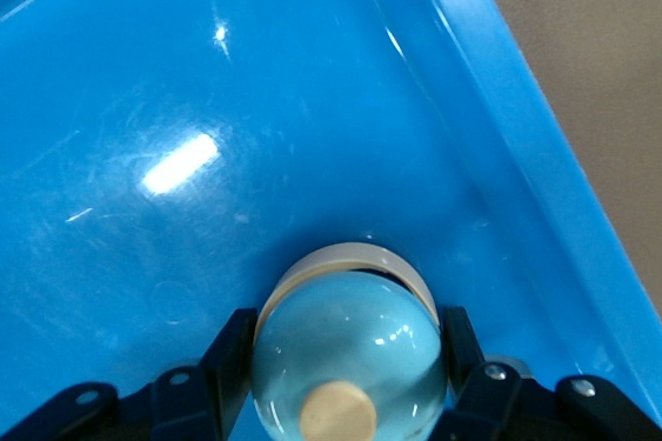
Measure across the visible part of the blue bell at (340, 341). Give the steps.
True size ≈ 5.2 cm
Opposite edges: (254, 341), (441, 341)
Apparent size = 441 - 254 = 187 px
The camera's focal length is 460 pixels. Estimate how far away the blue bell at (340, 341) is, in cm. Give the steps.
Distance from the camera = focal length * true size / apparent size = 460 * 5.2 / 187 = 12.8 cm
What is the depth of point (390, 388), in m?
0.115
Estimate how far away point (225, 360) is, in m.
0.122
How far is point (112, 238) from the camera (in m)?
0.155
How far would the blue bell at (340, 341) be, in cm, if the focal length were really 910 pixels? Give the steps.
Distance from the camera = focal length * true size / apparent size = 910 * 5.2 / 187 = 25.3 cm
